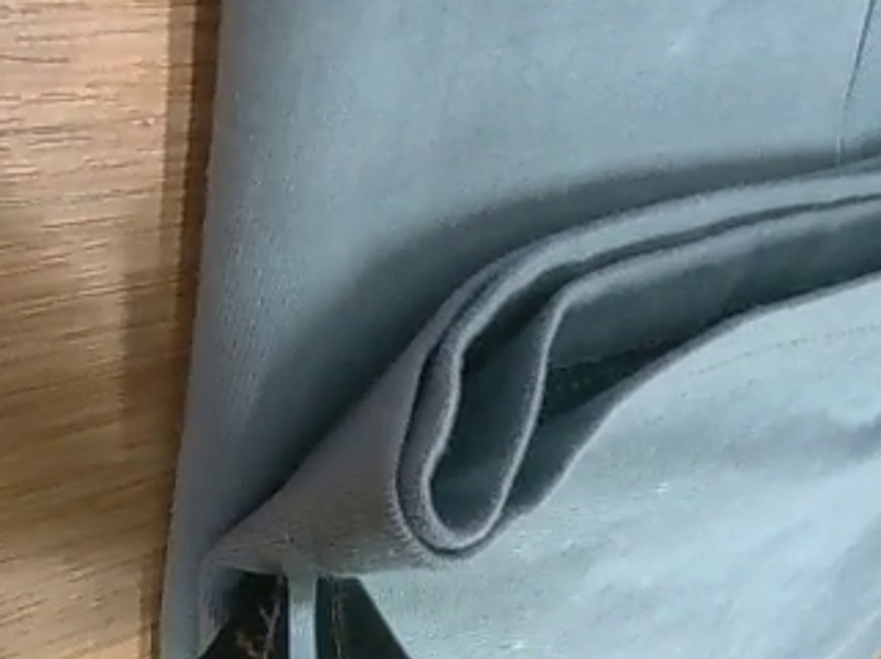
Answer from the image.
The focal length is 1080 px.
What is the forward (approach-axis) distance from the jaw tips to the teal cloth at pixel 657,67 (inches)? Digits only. 1.6
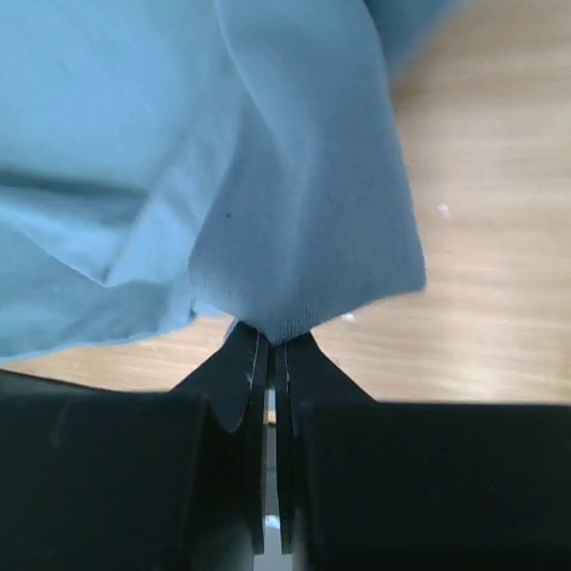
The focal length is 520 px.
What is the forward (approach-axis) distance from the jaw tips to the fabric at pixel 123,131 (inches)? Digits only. 5.0
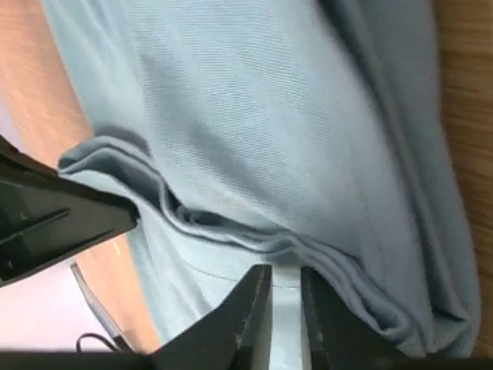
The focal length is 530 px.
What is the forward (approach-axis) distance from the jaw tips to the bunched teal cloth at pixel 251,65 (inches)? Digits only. 1.1
